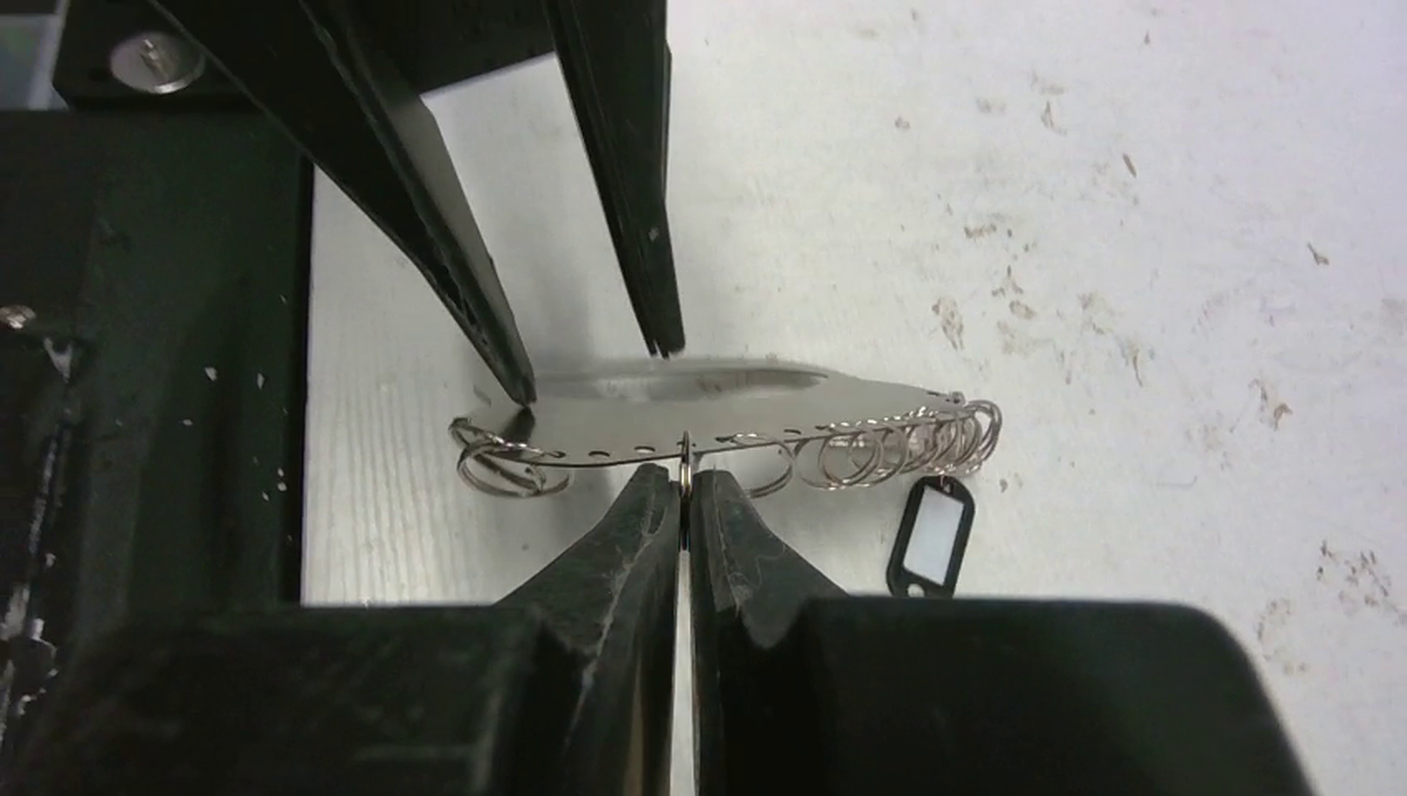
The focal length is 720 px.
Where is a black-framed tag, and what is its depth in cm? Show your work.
Location: (933, 534)
Opposite edges: (899, 529), (964, 547)
Span in pixels = sqrt((964 - 899)**2 + (547 - 529)**2) = 67 px
Real span ~ 2.2 cm
Depth = focal length * real span / span in pixels = 720 * 2.2 / 67 = 23.6 cm
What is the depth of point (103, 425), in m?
0.209
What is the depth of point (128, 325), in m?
0.223
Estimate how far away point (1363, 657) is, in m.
0.240
